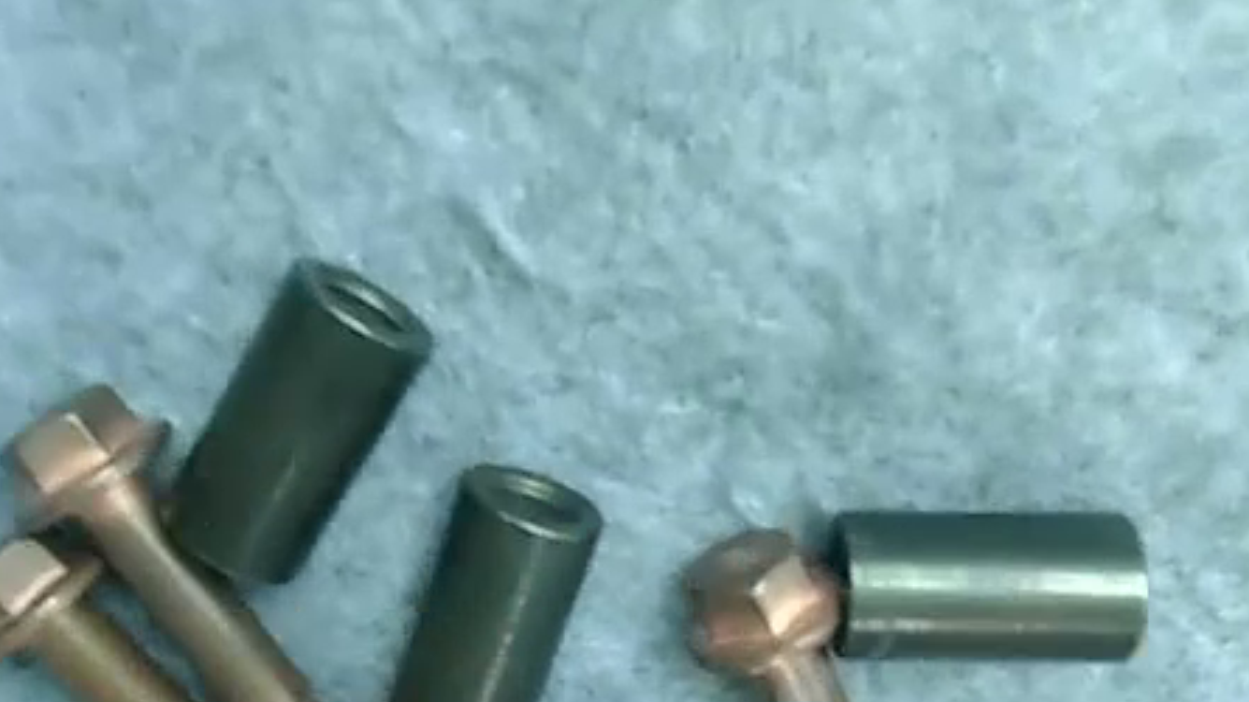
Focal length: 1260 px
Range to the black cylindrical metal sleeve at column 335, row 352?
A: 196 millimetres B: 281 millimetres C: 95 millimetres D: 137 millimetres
D
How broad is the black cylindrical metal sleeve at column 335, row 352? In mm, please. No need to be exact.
17 millimetres
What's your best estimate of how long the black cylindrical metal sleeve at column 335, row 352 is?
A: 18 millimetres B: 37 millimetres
B
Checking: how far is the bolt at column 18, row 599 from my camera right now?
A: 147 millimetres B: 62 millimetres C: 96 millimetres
A
